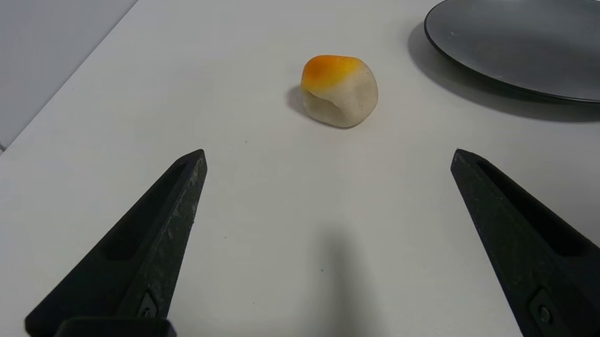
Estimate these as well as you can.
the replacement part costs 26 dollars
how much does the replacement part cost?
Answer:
26 dollars
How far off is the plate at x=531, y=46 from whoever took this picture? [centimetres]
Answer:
40.2
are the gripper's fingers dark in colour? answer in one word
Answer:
yes
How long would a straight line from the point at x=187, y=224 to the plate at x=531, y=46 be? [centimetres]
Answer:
45.9
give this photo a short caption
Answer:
gripper over a white table
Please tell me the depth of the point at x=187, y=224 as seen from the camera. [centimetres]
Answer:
11.8
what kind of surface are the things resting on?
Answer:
they're on a plain, smooth white surface.
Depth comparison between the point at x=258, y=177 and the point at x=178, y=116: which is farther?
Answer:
point at x=178, y=116
